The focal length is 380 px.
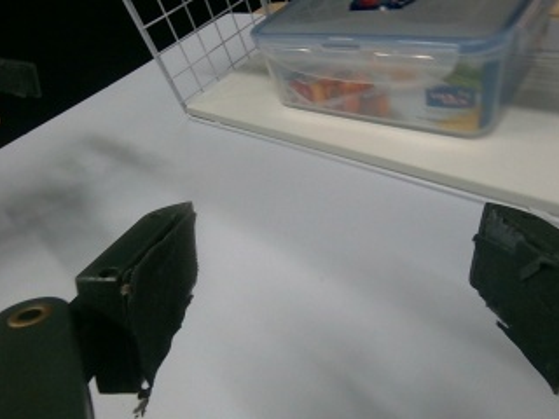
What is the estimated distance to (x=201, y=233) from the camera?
10.86 inches

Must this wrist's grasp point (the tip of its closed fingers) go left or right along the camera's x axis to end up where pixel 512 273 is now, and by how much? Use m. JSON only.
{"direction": "right", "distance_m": 0.036}

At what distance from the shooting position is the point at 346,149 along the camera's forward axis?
0.901ft

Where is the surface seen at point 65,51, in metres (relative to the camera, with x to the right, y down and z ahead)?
(-0.297, -0.220, 0.537)

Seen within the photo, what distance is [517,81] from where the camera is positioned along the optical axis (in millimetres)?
252

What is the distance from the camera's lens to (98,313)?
0.067m

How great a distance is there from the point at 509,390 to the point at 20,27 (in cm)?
62.9

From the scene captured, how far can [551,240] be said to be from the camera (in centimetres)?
7.3

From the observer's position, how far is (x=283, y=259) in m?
0.237

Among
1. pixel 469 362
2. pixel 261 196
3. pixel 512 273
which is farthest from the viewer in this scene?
pixel 261 196

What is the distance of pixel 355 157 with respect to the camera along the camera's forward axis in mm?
273

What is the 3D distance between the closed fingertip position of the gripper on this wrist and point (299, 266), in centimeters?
12.1

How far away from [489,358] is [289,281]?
109 millimetres

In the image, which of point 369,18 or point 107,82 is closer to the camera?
point 369,18

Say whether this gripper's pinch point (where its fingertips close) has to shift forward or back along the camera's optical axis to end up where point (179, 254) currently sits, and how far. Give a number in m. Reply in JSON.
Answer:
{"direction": "back", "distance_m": 0.028}

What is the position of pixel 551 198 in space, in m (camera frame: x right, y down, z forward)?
(0.143, -0.006, 0.193)

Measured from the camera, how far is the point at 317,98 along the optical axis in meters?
0.302

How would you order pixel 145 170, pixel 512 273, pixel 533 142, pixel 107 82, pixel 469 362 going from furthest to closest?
pixel 107 82
pixel 145 170
pixel 533 142
pixel 469 362
pixel 512 273

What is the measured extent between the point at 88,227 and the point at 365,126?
24.0cm

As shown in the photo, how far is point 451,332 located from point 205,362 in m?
0.126

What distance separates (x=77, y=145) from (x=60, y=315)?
1.423ft

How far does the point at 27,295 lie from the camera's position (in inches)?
11.11

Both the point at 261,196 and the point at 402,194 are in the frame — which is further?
the point at 261,196

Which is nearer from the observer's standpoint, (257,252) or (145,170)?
(257,252)

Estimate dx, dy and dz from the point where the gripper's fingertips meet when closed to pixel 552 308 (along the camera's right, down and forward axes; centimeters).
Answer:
(3.7, 1.2, -4.3)

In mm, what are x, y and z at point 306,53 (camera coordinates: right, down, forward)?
(20, -112, 271)

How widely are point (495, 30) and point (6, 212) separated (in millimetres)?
434
